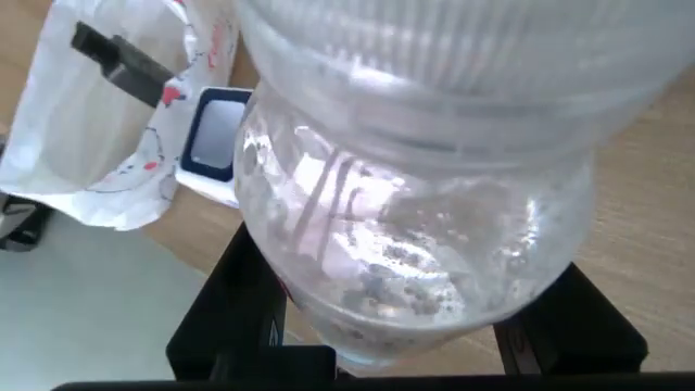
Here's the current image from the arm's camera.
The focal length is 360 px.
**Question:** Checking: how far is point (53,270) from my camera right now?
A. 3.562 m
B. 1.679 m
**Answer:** B

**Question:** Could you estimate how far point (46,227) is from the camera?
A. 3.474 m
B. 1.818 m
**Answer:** B

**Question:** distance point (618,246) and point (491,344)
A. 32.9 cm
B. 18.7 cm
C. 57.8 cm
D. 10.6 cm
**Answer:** D

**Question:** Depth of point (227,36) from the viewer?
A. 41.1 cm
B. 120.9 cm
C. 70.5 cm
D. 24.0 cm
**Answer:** A

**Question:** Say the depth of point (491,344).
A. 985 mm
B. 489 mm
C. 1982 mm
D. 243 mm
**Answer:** D

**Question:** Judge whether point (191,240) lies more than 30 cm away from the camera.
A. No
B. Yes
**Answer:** B

